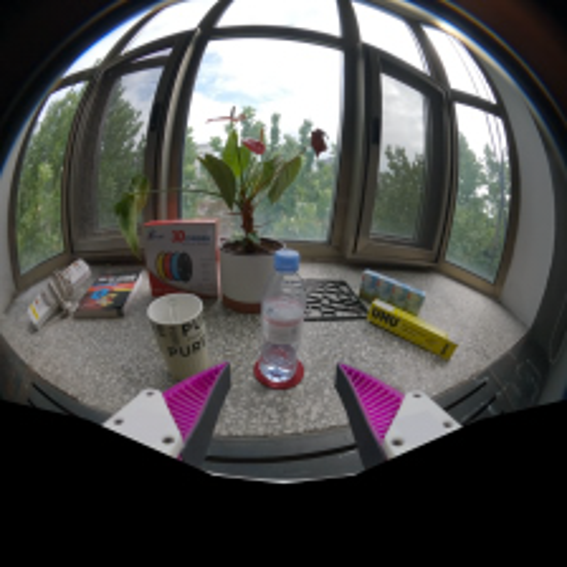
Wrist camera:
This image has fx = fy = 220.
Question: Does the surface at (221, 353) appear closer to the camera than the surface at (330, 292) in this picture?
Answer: yes

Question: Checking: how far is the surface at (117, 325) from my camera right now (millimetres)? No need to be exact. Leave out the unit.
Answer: 419

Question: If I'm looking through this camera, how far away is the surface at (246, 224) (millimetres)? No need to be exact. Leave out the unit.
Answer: 524

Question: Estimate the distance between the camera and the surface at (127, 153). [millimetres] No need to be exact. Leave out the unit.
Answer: 611

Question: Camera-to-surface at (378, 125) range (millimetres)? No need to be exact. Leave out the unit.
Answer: 637

